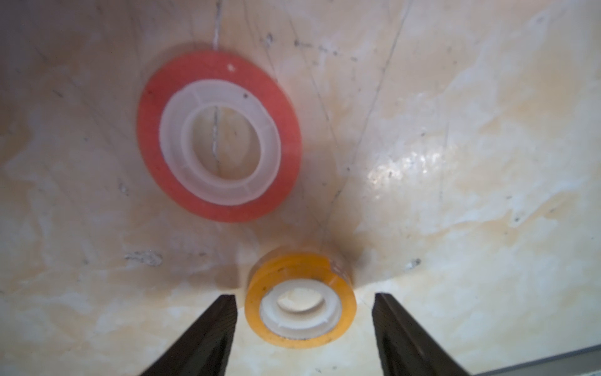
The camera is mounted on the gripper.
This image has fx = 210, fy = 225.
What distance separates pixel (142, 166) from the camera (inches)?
3.2

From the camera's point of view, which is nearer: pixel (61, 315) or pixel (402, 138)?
pixel (402, 138)

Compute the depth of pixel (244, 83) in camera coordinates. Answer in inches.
2.5

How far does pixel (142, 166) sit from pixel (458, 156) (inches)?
4.8

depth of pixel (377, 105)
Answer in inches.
2.9

